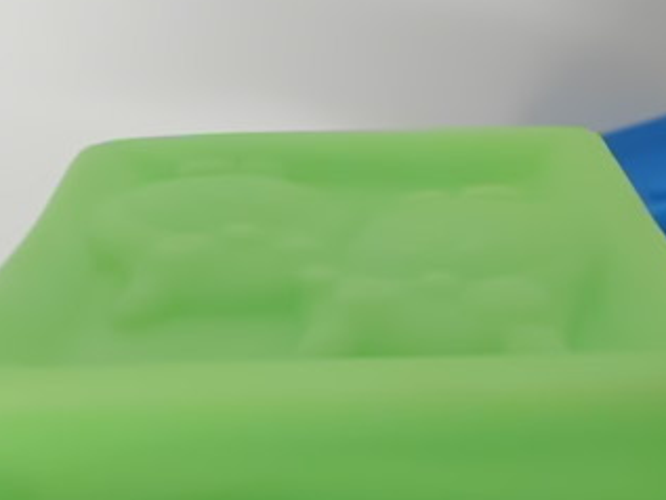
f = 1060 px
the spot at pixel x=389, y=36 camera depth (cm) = 25
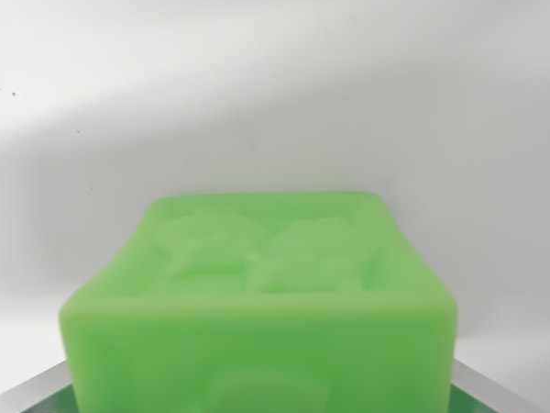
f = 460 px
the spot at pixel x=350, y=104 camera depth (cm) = 11
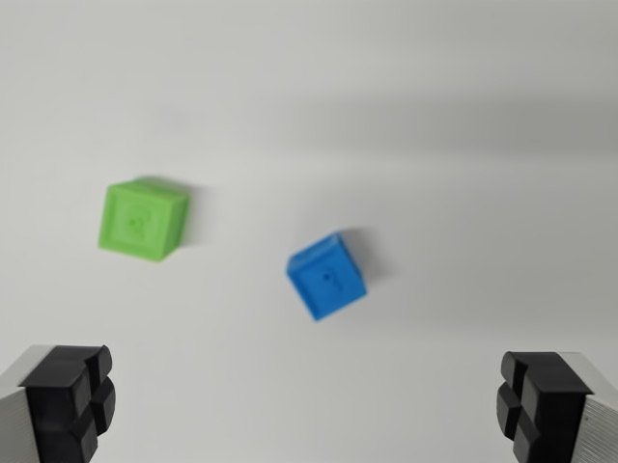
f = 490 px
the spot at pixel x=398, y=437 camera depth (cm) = 50
